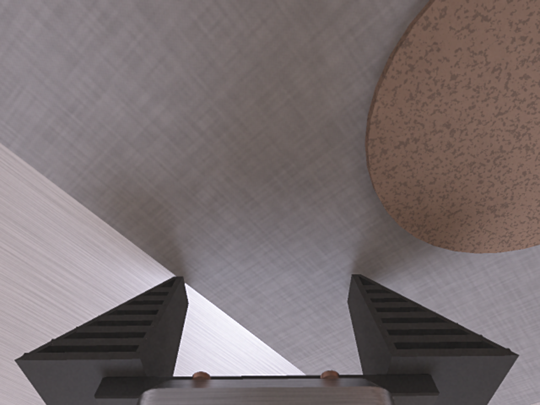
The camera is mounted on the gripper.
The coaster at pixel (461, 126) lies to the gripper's right.
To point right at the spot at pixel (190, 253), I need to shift 3.2 centimetres left and 1.5 centimetres up.
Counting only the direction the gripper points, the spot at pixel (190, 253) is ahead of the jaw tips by 0.6 centimetres.
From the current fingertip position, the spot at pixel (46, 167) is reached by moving 7.9 centimetres left, 5.4 centimetres up and 0.6 centimetres forward.
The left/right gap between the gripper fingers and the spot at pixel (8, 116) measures 8.5 centimetres left.
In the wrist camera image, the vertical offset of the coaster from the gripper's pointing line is 7.0 centimetres up.
